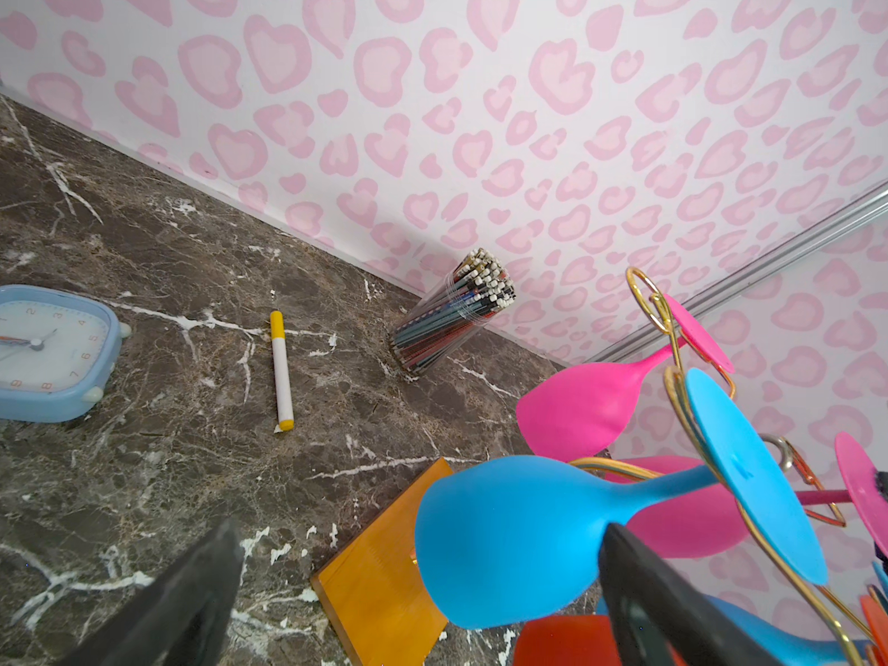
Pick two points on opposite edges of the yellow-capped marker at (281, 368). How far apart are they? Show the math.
Physical size ≈ 13.9 cm
Edge pixels: (278, 311), (286, 431)
Size in pixels = √((286 − 278)² + (431 − 311)²) = 120 px
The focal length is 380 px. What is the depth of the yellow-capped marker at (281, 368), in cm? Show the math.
Depth = focal length × physical size / size in pixels = 380 × 13.9 / 120 = 44.0 cm
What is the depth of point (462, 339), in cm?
52.6
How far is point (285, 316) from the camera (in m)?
0.484
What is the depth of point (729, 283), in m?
0.788
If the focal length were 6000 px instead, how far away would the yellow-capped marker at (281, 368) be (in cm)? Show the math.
Depth = focal length × physical size / size in pixels = 6000 × 13.9 / 120 = 695.0 cm
